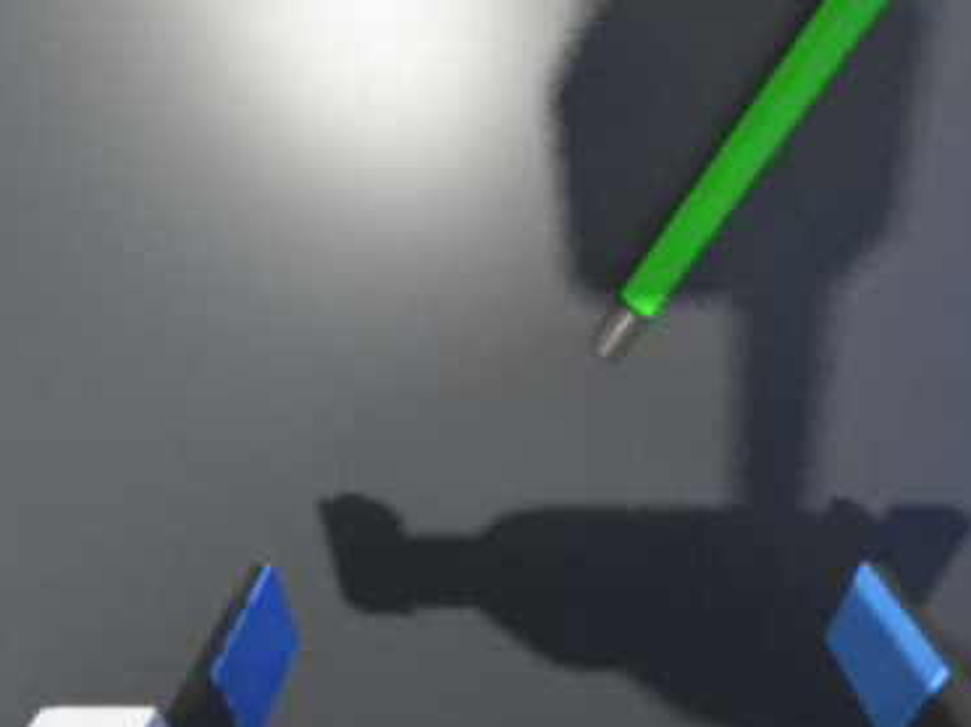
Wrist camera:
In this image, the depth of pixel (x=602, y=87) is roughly 8 cm.
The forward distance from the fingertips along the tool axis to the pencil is 2 cm.
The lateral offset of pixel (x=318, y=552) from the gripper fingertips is 6 cm to the left.
